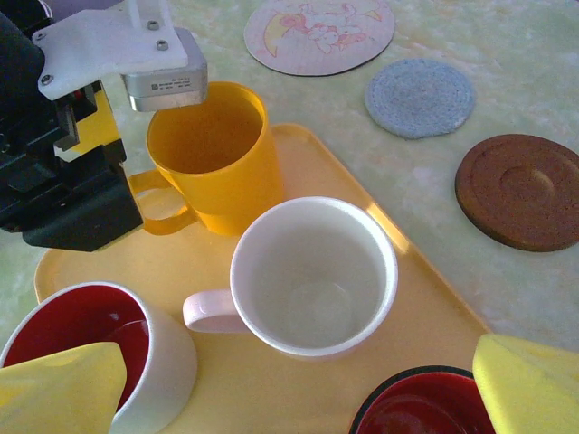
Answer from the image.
Gust hitting the grey coaster @ (419, 99) on its centre-facing side: would it move left or right in the photo?
Answer: right
If the yellow cup @ (212, 148) were spun around to face directly away from the white cup @ (314, 275), which side of the picture would it be facing, left or right?
Answer: left
If I nudge the yellow cup @ (212, 148) horizontally to increase its separation from the gripper, does it move left or right?
Answer: left
